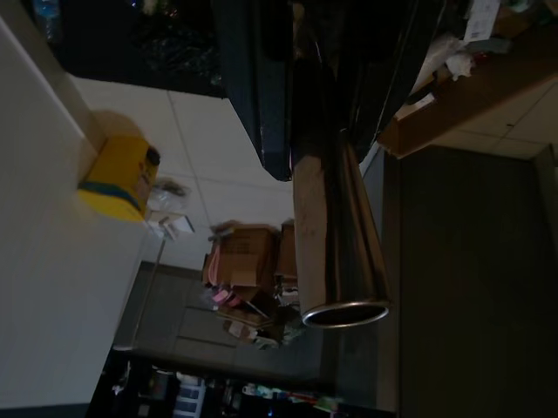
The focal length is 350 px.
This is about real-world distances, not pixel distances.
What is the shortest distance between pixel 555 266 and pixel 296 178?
1.176 metres

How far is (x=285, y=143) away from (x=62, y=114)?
130.8 centimetres

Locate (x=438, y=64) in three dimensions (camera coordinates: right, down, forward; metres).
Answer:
(0.363, -0.345, 0.774)

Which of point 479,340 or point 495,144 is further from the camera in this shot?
point 495,144

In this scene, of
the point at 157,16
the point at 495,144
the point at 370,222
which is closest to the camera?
the point at 370,222

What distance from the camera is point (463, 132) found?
1070 millimetres

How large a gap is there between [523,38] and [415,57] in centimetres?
94.5

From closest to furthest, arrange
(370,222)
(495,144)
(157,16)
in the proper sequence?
(370,222) → (157,16) → (495,144)

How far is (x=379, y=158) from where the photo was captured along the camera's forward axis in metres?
1.149

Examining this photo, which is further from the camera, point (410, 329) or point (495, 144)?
point (495, 144)

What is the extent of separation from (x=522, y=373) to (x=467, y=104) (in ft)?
2.206

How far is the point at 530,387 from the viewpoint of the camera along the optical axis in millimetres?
830

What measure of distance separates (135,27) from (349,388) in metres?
1.157

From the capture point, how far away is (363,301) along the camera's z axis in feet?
0.206

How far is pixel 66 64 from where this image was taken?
42.01 inches

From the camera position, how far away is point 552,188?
1014 millimetres

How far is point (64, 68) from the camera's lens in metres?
1.079

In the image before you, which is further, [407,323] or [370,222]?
[407,323]

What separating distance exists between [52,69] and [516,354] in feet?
4.977

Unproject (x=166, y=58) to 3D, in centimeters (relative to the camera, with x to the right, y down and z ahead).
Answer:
(-27.4, -39.1, 84.7)

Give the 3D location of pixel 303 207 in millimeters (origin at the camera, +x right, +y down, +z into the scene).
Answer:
(5, -2, 70)

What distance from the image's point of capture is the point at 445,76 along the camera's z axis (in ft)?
2.875

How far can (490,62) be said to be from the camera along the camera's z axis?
81.4 centimetres
